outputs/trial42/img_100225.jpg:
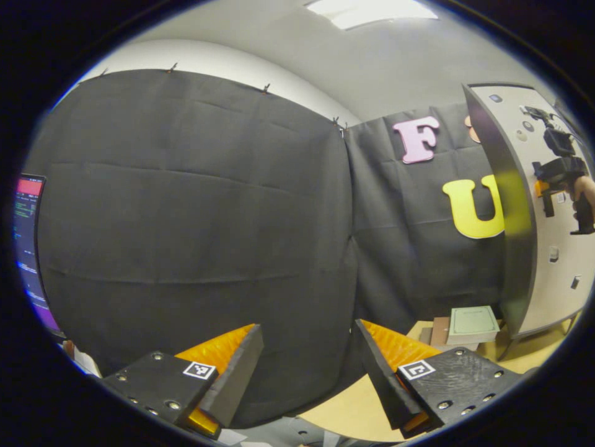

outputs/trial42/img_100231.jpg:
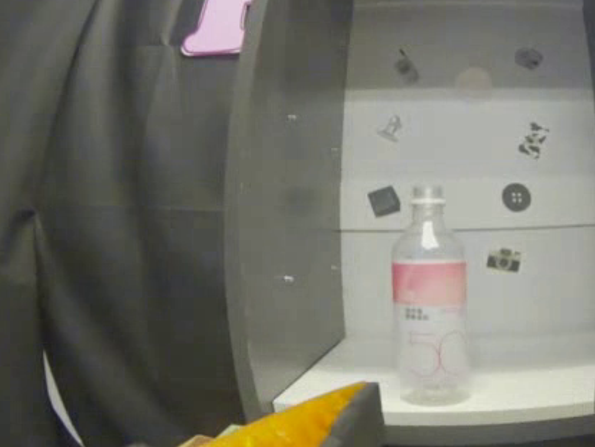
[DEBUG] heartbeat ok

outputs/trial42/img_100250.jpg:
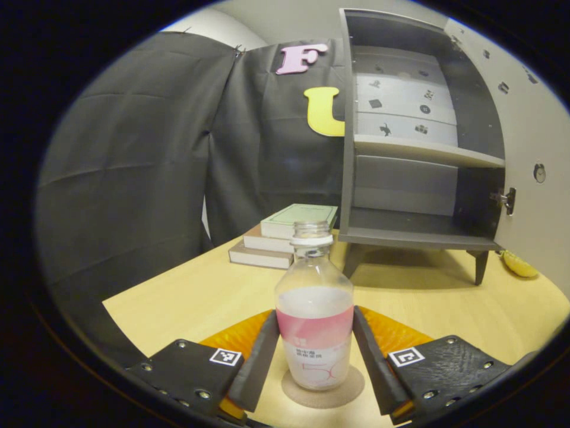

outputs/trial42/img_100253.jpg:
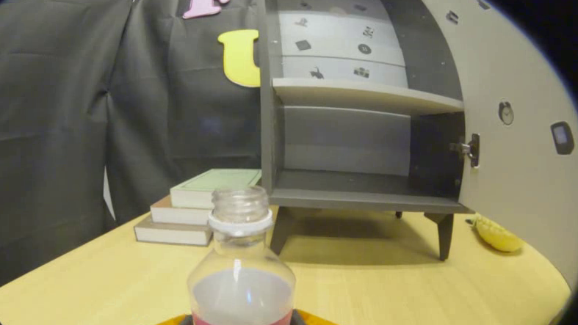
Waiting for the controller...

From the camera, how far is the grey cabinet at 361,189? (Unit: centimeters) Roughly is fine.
43

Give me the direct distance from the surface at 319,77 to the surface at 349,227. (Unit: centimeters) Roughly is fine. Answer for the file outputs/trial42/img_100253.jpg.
47

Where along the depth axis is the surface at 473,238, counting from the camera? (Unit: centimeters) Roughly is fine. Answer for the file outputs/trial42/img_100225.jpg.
64

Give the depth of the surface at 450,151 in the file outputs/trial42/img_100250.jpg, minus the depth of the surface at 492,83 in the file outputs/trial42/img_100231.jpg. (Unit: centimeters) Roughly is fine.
-35

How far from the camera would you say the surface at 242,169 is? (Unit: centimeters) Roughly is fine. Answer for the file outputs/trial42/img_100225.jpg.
70

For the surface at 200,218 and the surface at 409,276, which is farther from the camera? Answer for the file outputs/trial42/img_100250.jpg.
surface at 200,218

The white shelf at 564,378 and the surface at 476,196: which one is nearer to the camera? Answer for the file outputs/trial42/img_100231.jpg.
white shelf at 564,378

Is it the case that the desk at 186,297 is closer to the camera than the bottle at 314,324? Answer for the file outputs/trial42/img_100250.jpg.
no

